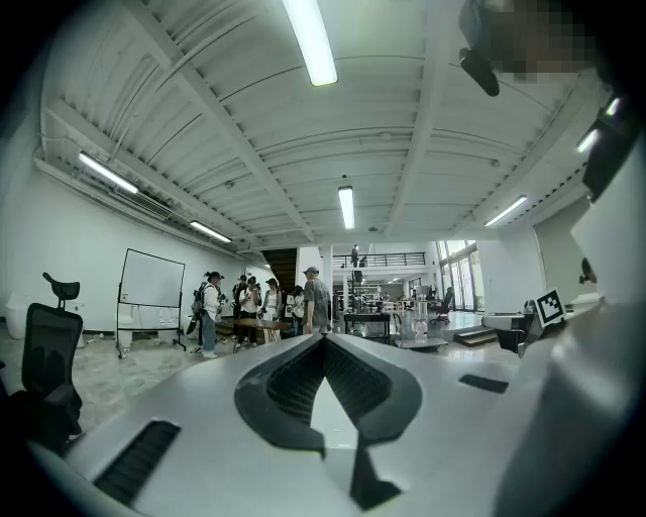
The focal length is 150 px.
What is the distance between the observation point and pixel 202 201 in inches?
96.42

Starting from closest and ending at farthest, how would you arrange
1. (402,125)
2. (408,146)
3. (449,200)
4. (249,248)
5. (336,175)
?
(402,125)
(408,146)
(336,175)
(449,200)
(249,248)

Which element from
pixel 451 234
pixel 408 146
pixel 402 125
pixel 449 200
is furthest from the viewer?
pixel 451 234

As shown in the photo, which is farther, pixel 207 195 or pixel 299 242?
pixel 299 242

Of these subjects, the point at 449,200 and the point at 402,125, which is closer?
the point at 402,125

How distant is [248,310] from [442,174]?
4.51 metres

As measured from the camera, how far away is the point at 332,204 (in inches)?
108.45

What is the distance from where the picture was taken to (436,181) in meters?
1.88

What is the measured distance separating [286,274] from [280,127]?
453.4 centimetres

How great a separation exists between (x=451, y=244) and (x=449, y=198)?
331.0cm

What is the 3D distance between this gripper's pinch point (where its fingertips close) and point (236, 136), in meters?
1.96

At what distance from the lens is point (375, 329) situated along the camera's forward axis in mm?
3595

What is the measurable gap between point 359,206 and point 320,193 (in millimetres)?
822

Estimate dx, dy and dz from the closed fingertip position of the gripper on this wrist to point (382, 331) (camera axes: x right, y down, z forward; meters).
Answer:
(1.510, 1.819, 3.423)

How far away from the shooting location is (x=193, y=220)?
2509 mm

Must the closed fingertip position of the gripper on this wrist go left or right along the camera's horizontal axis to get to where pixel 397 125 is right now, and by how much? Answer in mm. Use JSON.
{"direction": "right", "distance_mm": 770}

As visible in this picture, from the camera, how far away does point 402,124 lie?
3.848 feet

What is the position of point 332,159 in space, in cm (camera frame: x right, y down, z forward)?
(12.7, -126.5, 173.3)

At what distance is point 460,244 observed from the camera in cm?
431.4

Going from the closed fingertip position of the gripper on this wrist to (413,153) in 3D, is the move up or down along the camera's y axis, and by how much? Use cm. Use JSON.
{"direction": "up", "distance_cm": 124.5}

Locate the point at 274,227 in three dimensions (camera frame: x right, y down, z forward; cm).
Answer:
(-123.3, -78.6, 373.6)

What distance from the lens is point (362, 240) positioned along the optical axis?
12.938 ft

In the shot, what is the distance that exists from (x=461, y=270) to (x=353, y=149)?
18.623ft

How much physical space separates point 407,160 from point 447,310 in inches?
180.63

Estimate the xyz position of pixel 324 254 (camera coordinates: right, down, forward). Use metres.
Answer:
(0.052, -0.095, 4.037)

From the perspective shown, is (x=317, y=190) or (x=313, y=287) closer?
(x=313, y=287)

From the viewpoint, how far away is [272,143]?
1492 millimetres
